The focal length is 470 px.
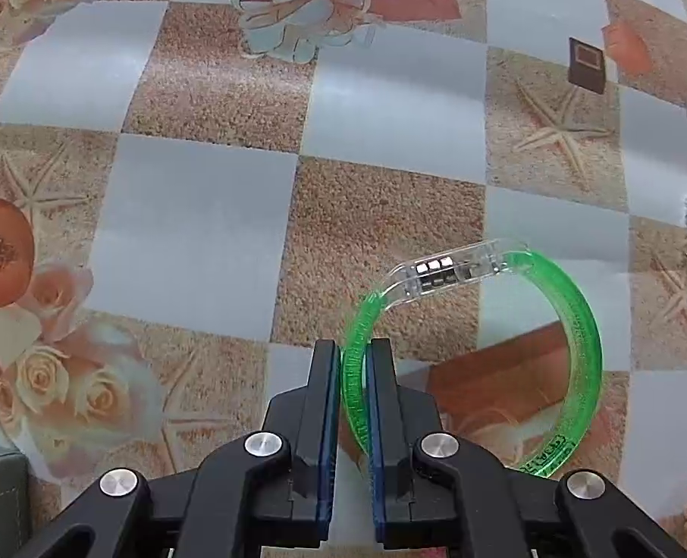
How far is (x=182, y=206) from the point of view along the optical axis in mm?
147

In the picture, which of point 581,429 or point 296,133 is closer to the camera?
point 581,429

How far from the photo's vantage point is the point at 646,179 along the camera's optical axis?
0.545 ft

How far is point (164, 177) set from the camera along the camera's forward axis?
0.148m

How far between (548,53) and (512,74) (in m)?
0.024

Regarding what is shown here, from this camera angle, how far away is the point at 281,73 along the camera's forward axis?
0.516 ft

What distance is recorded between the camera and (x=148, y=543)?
67 millimetres

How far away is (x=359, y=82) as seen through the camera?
15.9 centimetres

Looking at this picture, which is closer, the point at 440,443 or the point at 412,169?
the point at 440,443

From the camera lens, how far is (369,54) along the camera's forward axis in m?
0.161

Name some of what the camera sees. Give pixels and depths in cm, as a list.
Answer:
- patterned table (213,200): 14.8 cm

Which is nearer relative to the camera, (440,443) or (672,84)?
(440,443)

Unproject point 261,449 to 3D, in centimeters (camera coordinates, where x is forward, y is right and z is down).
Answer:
(8.0, -1.5, 3.1)

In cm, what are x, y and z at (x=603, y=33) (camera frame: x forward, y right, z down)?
(17.3, 12.3, -11.3)

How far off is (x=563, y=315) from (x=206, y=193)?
119 mm

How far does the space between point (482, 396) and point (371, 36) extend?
138mm

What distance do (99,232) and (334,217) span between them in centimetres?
8.1

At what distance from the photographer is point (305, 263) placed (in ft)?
0.485
